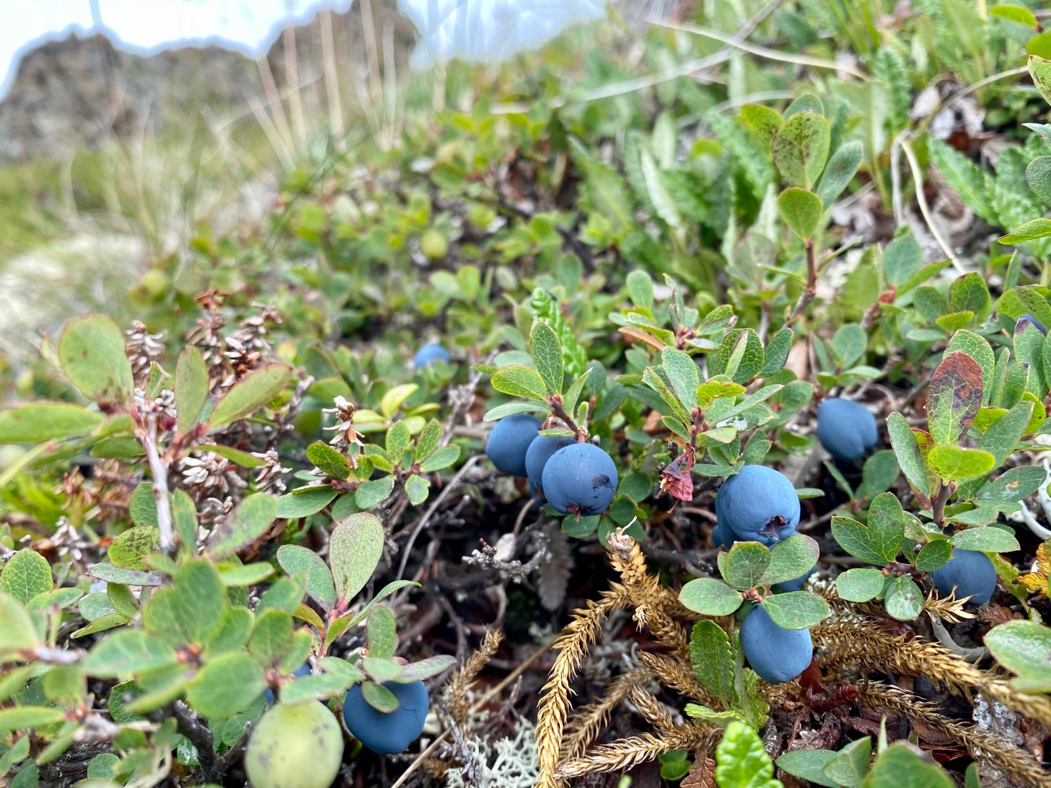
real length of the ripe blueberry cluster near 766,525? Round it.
Around 1 inch
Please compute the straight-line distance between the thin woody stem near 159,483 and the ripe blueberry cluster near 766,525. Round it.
Around 3 inches
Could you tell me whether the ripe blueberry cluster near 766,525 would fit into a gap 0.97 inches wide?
Yes
